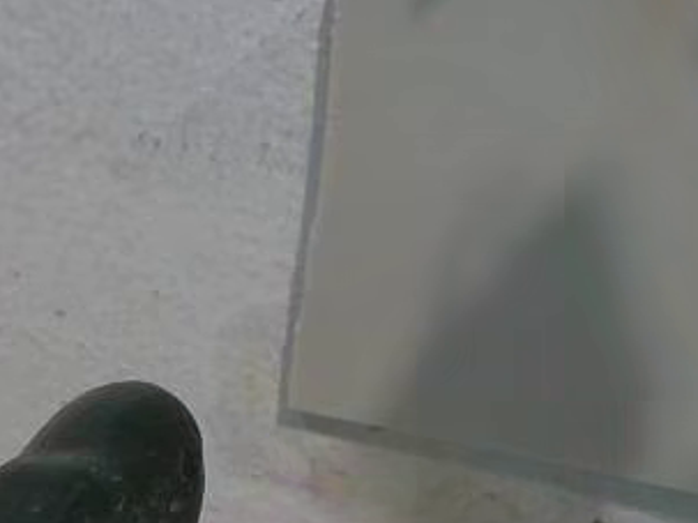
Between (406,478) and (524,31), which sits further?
(406,478)

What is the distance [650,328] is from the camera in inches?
8.76

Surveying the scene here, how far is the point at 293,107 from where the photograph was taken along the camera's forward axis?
0.756 ft

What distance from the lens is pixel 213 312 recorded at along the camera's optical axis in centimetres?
25.1

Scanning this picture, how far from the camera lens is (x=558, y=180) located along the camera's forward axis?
0.218m

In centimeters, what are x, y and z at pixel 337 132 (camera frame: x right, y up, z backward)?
(-0.2, 3.1, -22.9)

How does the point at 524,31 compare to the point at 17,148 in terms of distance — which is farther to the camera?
the point at 17,148

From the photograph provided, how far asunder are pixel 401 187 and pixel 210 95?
0.169ft

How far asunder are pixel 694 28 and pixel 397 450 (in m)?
0.128

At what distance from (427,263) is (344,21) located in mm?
60

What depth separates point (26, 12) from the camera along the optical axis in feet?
0.790

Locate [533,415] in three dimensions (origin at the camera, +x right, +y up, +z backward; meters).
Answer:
(0.048, -0.040, -0.237)

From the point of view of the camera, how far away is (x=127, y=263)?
0.254 metres

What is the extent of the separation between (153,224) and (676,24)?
0.447ft

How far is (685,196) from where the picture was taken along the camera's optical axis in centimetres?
21.2

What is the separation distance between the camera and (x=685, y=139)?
0.208m

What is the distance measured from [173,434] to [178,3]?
0.157 meters

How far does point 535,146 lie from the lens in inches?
8.57

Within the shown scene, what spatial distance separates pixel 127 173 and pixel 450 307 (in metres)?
0.089

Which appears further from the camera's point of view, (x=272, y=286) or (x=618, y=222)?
(x=272, y=286)

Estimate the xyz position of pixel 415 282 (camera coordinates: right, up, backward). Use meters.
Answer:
(0.017, -0.005, -0.235)
